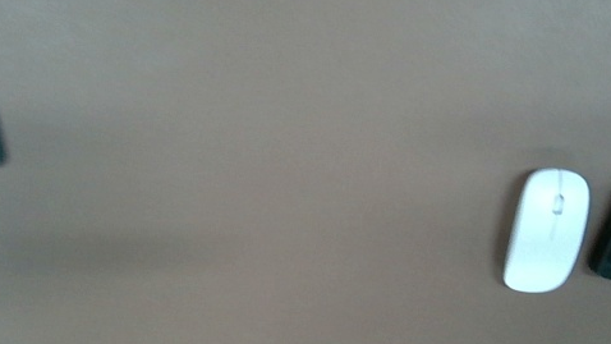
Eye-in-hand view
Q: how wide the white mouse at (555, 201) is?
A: 6.1 cm
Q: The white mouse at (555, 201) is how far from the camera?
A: 40.9 cm
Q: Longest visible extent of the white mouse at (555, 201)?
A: 10.8 cm
